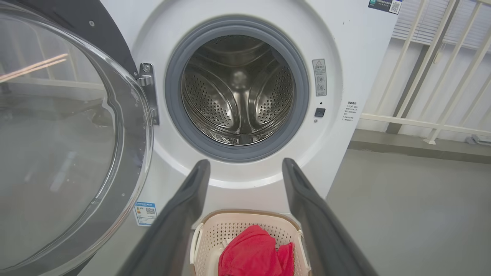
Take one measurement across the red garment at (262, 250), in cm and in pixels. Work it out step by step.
Physical span ≈ 20.7 cm
Edge pixels: (224, 250), (293, 250)
Apparent span = 293 - 224 = 69 px
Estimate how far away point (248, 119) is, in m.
0.885
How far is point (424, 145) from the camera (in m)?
1.472
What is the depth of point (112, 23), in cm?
29.7
